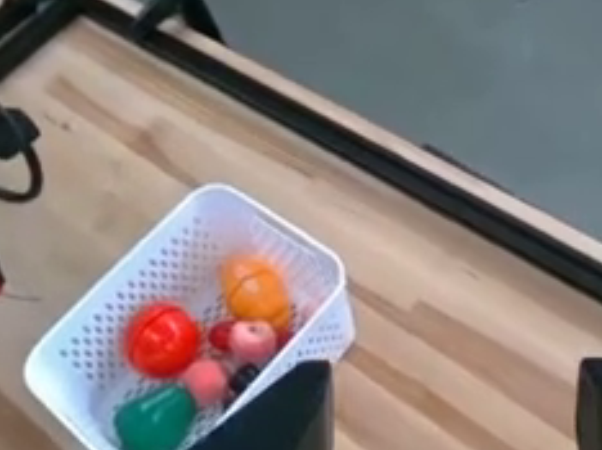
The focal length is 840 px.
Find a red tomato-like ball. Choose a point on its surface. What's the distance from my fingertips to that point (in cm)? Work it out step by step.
Where the fingertips would meet: at (468, 395), depth ~ 10.9 cm
Red tomato-like ball: at (160, 338), depth ~ 59.6 cm
Forward = object depth - fingertip depth = 59.6 - 10.9 = 48.7 cm
Right of the fingertips ~ -17.2 cm
Down from the fingertips ~ 4.3 cm
Distance = sqrt(forward**2 + right**2 + down**2) = sqrt(48.7**2 + (-17.2)**2 + 4.3**2) = 51.8 cm
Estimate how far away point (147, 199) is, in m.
0.729
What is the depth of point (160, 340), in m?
0.595
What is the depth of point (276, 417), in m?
0.086
